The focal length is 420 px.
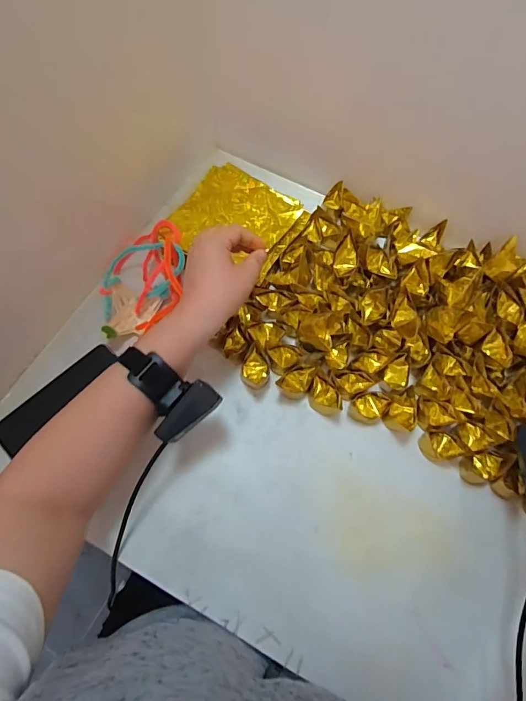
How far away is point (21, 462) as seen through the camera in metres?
0.364

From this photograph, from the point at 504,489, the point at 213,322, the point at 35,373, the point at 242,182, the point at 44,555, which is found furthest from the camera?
the point at 242,182

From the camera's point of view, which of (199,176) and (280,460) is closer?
(280,460)

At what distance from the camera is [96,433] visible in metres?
0.377

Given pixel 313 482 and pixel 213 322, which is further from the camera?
pixel 313 482

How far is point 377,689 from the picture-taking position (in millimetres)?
413

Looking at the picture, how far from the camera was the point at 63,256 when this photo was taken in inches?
20.41

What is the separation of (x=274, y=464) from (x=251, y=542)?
0.290 feet

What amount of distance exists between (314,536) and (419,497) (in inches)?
5.12

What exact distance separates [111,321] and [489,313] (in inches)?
19.10

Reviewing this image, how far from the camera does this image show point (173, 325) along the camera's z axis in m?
0.418

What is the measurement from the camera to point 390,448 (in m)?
0.505

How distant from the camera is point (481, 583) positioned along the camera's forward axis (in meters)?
0.462

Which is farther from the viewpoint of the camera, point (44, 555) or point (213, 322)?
point (213, 322)

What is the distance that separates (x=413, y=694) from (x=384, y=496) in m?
0.184

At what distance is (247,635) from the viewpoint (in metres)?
0.430

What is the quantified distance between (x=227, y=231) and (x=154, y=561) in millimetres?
360

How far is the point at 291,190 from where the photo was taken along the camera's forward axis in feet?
2.112

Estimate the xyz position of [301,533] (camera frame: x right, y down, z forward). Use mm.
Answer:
(44, 206, 473)

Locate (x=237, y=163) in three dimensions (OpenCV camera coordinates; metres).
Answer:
(-0.038, -0.285, 0.640)

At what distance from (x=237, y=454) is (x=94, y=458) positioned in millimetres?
173

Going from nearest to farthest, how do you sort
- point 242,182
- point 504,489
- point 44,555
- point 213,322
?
point 44,555
point 213,322
point 504,489
point 242,182

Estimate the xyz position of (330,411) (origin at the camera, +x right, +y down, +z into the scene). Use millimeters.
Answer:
(83, 76, 517)
